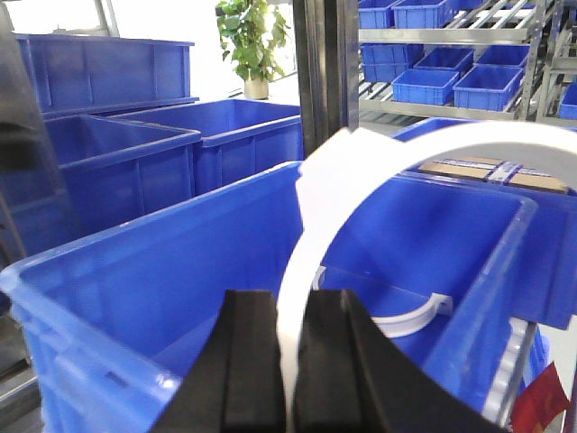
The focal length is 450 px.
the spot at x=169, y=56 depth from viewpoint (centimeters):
121
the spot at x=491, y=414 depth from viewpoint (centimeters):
43
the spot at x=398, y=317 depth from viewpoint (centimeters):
53
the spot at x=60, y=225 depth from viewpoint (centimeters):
46
